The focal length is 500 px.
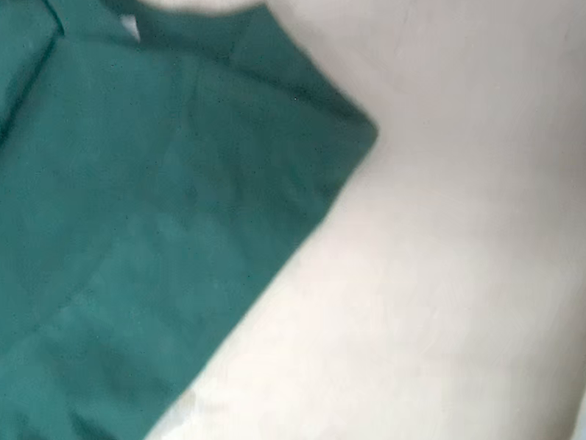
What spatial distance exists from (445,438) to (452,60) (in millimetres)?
141

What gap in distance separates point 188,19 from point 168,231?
104mm

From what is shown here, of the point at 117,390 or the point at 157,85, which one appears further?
the point at 157,85

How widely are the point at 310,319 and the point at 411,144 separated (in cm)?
8.0

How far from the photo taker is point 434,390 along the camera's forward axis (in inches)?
8.20

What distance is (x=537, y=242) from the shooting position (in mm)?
215

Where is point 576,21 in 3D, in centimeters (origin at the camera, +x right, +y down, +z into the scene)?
(10.8, -7.5, 22.8)

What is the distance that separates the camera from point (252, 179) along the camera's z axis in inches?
8.65

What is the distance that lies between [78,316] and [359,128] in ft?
0.482

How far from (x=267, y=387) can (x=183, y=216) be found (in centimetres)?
7.6

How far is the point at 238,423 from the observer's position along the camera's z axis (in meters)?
0.212

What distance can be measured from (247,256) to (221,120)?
58mm

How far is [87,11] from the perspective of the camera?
0.775ft

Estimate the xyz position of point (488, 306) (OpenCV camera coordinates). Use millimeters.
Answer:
(70, 30, 212)

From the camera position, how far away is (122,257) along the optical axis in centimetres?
21.7

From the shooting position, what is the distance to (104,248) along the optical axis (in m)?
0.220

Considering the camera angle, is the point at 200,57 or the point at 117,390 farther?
the point at 200,57

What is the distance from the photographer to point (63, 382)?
0.206 meters

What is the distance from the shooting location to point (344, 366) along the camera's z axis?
212 millimetres

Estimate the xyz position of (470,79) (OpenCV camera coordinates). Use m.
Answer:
(0.070, -0.055, 0.228)
